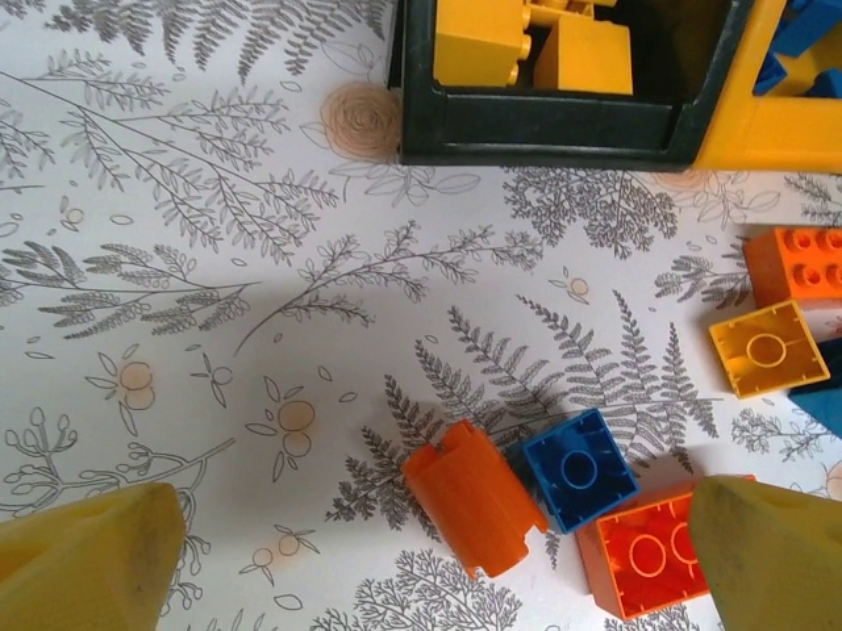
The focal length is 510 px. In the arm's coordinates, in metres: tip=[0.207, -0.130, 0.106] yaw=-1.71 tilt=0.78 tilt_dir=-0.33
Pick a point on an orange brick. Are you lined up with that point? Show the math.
Orange brick: pixel (474, 500)
Going straight down, the gripper lands at: (385, 493)
Gap right in the image ≈ 0.024 m
Gap up in the image ≈ -0.002 m
Image right, in the arm's axes = (cos(yaw), sin(yaw)) = (cos(-1.71), sin(-1.71)) = (-0.139, -0.990)
Image up, in the arm's axes = (-sin(yaw), cos(yaw)) = (0.990, -0.139)
Move = gap right · image right + gap up · image up = 0.024 · (-0.139, -0.990) + (-0.002) · (0.990, -0.139) = (-0.005, -0.023) m
Goal = tip + move = (0.207, -0.130) + (-0.005, -0.023) = (0.202, -0.153) m
Distance to move = √((-0.005)² + (-0.023)²) = 0.024 m
Lined up (within 0.02 m)? 0.024 ≥ 0.02, so no
